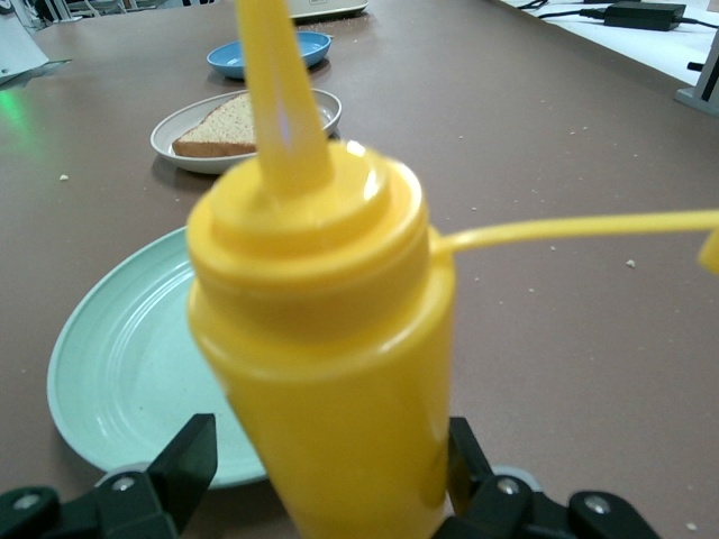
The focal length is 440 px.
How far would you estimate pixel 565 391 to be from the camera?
0.21m

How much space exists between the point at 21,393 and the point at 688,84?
0.67 meters

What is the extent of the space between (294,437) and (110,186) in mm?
432

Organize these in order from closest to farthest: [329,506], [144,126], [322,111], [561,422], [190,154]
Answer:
1. [329,506]
2. [561,422]
3. [190,154]
4. [322,111]
5. [144,126]

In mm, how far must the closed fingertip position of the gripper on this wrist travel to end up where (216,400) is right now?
77

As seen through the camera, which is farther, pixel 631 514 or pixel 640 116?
pixel 640 116

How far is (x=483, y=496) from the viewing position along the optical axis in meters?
0.10

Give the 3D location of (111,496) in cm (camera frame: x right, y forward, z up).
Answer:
(-6.0, 10.3, -5.4)

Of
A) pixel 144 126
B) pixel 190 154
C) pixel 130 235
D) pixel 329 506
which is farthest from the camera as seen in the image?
pixel 144 126

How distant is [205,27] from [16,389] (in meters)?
1.03

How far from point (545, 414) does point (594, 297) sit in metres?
0.09

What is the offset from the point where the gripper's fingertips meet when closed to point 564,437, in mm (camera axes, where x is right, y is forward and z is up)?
(99, 24, -13)

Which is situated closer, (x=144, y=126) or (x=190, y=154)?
(x=190, y=154)

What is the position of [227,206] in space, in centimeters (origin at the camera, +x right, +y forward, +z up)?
(-1.9, 6.1, 0.9)

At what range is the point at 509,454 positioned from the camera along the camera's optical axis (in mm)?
185

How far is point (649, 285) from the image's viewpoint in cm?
25.3

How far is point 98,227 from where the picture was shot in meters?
0.36

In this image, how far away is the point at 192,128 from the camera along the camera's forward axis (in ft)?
1.55

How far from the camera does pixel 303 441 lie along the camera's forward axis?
0.237ft

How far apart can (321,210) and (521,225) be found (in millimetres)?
268

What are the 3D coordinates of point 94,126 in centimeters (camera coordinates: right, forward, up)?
(-34.4, 55.5, 18.7)

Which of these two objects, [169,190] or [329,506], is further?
[169,190]

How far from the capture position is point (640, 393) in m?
0.20

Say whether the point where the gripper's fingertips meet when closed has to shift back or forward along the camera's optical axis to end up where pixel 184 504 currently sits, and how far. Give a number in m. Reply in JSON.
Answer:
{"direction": "back", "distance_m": 0.039}

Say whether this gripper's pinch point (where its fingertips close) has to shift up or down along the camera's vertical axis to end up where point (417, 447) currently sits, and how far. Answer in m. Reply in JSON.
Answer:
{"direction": "up", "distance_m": 0.026}

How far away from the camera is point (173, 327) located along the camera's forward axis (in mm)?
253

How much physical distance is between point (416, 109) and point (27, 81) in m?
0.72
